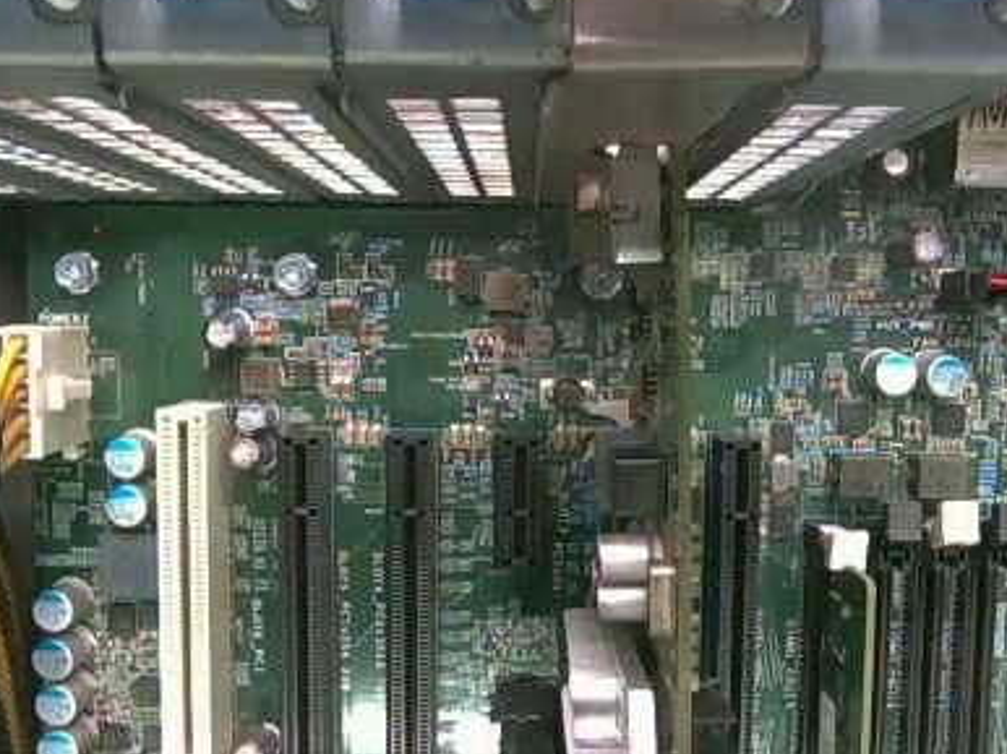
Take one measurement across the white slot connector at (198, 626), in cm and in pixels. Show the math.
Actual size ≈ 1.3 cm
Edges: (161, 627), (232, 626)
Size in the image = √((232 − 161)² + (627 − 626)²) = 71 px
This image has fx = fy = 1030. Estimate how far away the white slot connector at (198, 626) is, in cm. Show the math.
Depth = focal length × actual size / size in the image = 1030 × 1.3 / 71 = 18.9 cm
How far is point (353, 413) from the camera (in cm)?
19.9
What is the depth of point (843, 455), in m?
0.197
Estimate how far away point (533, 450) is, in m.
0.191
